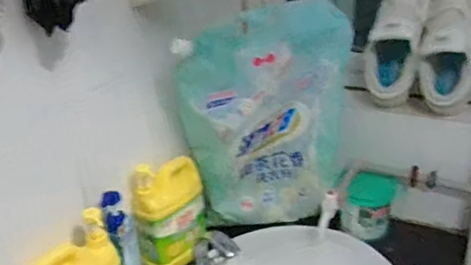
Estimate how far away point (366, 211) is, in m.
1.073
